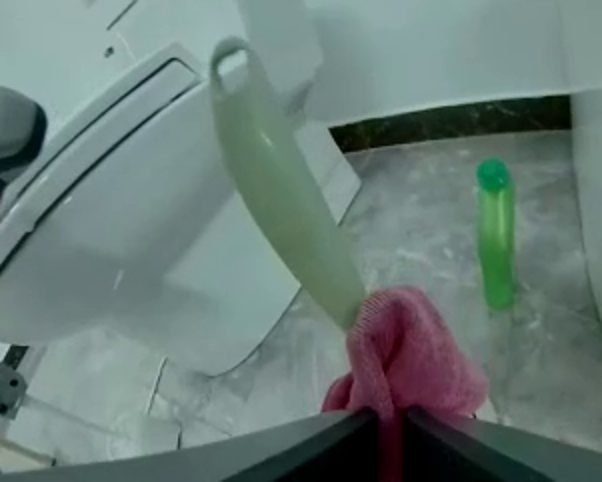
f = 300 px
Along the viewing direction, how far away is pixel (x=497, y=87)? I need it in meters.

Close to 0.568 m.

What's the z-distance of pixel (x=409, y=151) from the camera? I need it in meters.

Approximately 0.773 m.

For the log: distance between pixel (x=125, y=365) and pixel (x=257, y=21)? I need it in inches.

~33.0 in

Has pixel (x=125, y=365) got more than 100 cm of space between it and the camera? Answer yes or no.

No.

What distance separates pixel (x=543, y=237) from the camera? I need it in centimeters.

Estimated at 39.2 cm.

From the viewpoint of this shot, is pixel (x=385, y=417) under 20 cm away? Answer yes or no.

Yes.

